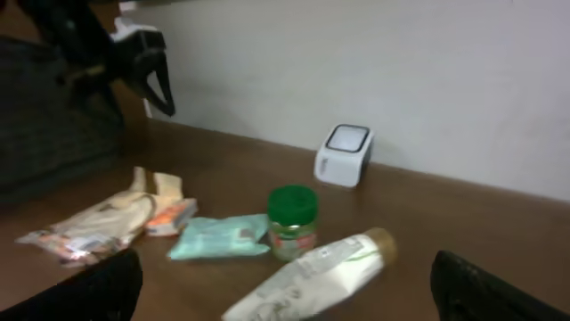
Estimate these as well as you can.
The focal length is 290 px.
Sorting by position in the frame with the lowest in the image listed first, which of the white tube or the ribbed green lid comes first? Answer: the white tube
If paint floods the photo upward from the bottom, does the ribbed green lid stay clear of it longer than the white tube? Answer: yes
